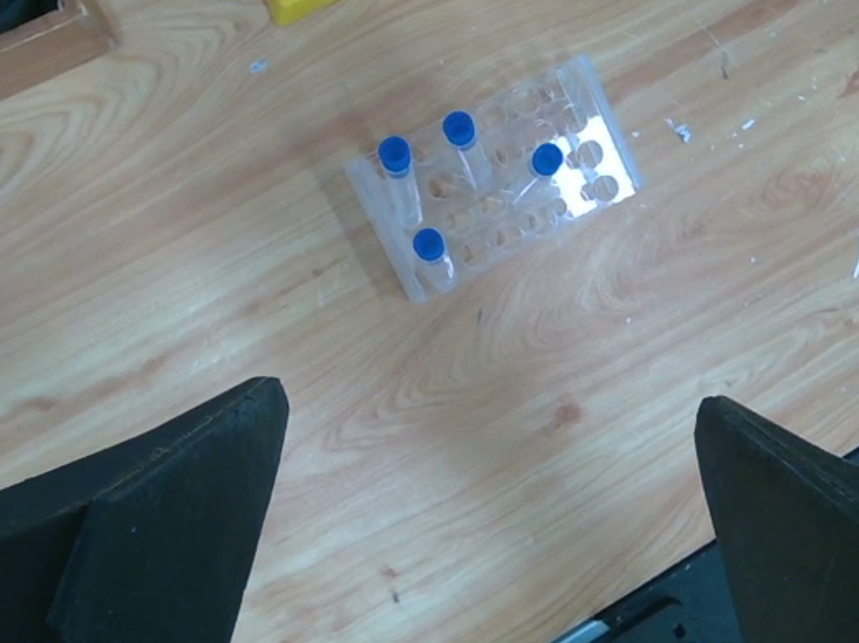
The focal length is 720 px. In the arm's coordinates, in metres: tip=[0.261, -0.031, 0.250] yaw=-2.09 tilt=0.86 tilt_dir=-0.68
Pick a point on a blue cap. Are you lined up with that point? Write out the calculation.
Blue cap: at (431, 249)
Going straight down, the gripper lands at: (411, 331)
Error right in the image ≈ 0.003 m
Error up in the image ≈ 0.040 m
Image right, in the arm's axes = (cos(yaw), sin(yaw)) = (cos(-2.09), sin(-2.09)) = (-0.496, -0.868)
Image up, in the arm's axes = (-sin(yaw), cos(yaw)) = (0.868, -0.496)
Move = error right × image right + error up × image up = 0.003 × (-0.496, -0.868) + 0.040 × (0.868, -0.496) = (0.033, -0.022) m
Target = tip + move = (0.261, -0.031) + (0.033, -0.022) = (0.294, -0.053) m
Distance to move = √(0.033² + (-0.022)²) = 0.040 m
Lined up (within 0.02 m)? 0.040 ≥ 0.02, so no
